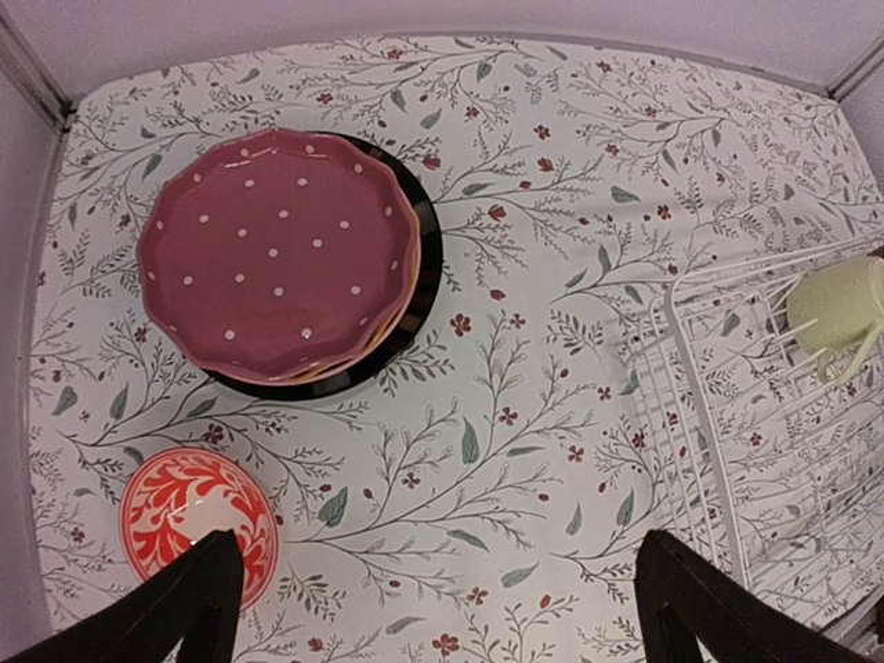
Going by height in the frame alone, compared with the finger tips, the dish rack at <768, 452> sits higher.
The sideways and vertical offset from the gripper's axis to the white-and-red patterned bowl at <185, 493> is 18.2 cm to the left and 14.7 cm down.
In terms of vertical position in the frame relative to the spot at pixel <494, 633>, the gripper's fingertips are further up.
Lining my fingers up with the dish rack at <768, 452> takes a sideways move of 31.5 cm to the right.
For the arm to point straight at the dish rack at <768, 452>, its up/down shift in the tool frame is 17.8 cm down.
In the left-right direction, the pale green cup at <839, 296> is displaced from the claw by 35.1 cm to the right.
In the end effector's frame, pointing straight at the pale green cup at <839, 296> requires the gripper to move down.
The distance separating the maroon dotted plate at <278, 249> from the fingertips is 26.5 cm.
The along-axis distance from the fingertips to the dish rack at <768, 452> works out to 21.4 cm.
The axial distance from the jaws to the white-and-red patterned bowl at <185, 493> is 14.7 cm.
